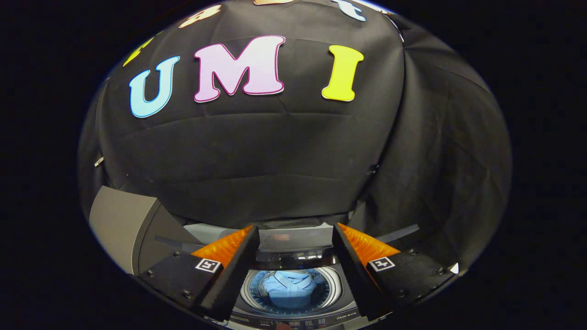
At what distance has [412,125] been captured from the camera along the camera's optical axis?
0.510 meters

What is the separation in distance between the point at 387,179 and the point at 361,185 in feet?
0.648

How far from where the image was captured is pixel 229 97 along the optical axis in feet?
1.490

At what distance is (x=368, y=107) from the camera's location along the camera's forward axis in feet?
1.825

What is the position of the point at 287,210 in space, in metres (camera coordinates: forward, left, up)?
(0.915, 0.067, -0.320)

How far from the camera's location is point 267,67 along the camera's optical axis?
0.402m

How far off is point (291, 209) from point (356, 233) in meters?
0.834

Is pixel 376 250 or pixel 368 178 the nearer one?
pixel 376 250

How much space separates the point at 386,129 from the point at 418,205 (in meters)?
0.479

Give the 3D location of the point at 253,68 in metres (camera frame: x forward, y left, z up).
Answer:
(0.396, 0.158, 0.406)

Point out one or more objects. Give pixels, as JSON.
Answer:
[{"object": "open washing machine", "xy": [294, 320]}, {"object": "lid", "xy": [297, 239]}, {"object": "drum", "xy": [334, 289]}, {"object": "grey slab", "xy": [119, 219]}, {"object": "blue shirt", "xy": [290, 286]}]

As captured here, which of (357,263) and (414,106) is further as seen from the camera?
(414,106)

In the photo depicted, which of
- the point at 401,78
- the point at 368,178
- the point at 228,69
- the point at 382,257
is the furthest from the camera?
the point at 368,178

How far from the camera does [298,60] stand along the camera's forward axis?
40.0 centimetres

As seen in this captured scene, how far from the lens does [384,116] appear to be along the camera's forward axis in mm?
588

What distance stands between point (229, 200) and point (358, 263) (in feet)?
2.786

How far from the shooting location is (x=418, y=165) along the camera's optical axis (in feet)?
1.723

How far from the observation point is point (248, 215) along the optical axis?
900mm
